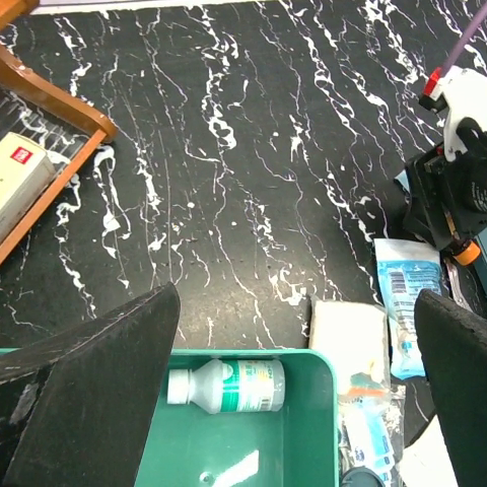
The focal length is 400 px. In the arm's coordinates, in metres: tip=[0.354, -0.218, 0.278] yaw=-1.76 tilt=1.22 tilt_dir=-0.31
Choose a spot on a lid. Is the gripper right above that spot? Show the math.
Lid: at (179, 377)
Spot straight below the gripper: (212, 346)
Offset right in the picture ≈ -0.029 m
Offset up in the picture ≈ -0.029 m
Picture right, in the arm's axes = (cos(yaw), sin(yaw)) = (cos(-1.76), sin(-1.76)) = (-0.188, -0.982)
Picture up, in the arm's axes = (-sin(yaw), cos(yaw)) = (0.982, -0.188)
Move = offset right × picture right + offset up × picture up = -0.029 × (-0.188, -0.982) + (-0.029) × (0.982, -0.188) = (-0.023, 0.034) m
Goal = tip + move = (0.354, -0.218) + (-0.023, 0.034) = (0.331, -0.184) m
Distance to move = √((-0.023)² + 0.034²) = 0.041 m
Lined up (within 0.02 m)? 0.041 ≥ 0.02, so no
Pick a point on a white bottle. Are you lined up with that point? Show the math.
White bottle: at (226, 386)
Spot straight below the gripper: (212, 346)
Offset right in the picture ≈ 0.010 m
Offset up in the picture ≈ -0.035 m
Picture right, in the arm's axes = (cos(yaw), sin(yaw)) = (cos(-1.76), sin(-1.76)) = (-0.188, -0.982)
Picture up, in the arm's axes = (-sin(yaw), cos(yaw)) = (0.982, -0.188)
Move = offset right × picture right + offset up × picture up = 0.010 × (-0.188, -0.982) + (-0.035) × (0.982, -0.188) = (-0.036, -0.003) m
Goal = tip + move = (0.354, -0.218) + (-0.036, -0.003) = (0.318, -0.221) m
Distance to move = √((-0.036)² + (-0.003)²) = 0.036 m
Lined up (within 0.02 m)? 0.036 ≥ 0.02, so no
